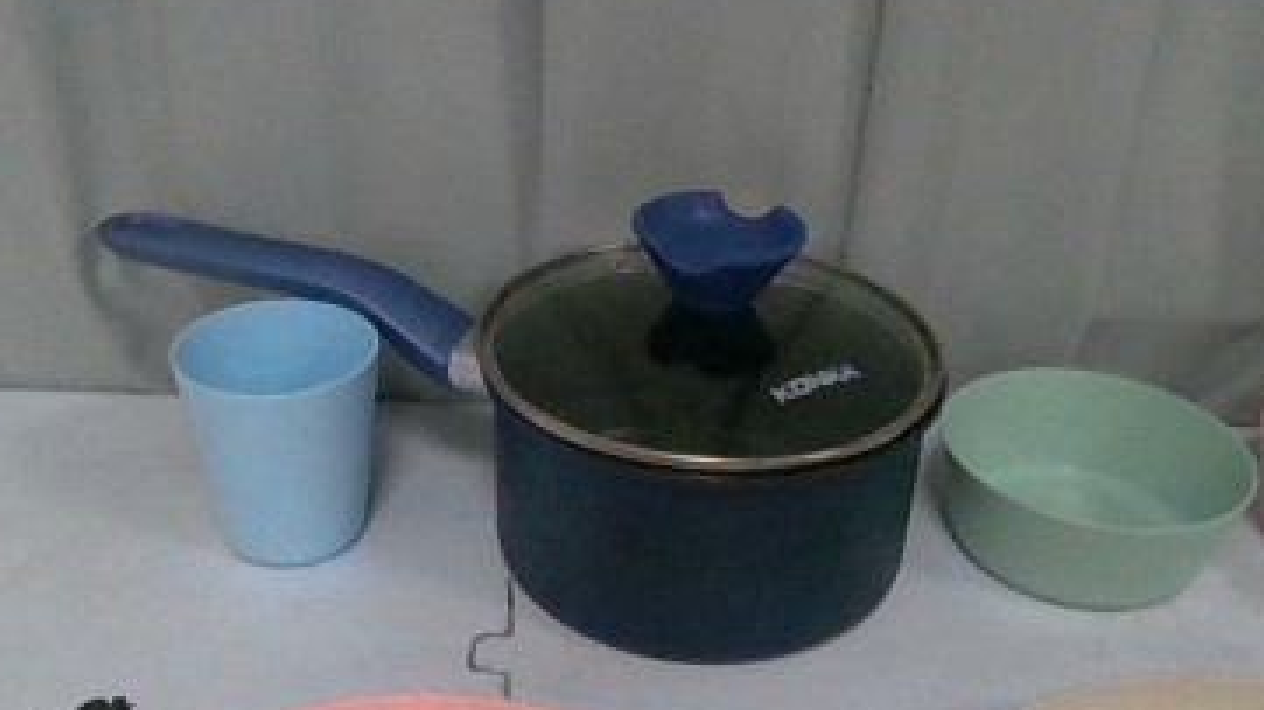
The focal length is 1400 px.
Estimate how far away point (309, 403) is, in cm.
49.8
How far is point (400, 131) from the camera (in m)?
0.56
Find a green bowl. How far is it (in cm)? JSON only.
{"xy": [1094, 487], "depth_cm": 60.3}
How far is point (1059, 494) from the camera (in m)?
0.60
